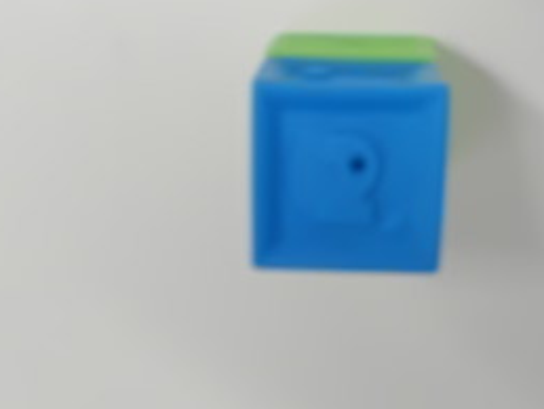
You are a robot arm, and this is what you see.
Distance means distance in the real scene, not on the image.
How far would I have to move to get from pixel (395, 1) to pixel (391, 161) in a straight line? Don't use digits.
one hundred six millimetres
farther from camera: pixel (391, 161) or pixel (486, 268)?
pixel (486, 268)
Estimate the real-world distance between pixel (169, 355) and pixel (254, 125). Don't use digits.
one hundred fifty-seven millimetres
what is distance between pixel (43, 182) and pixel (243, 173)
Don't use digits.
seventy-five millimetres
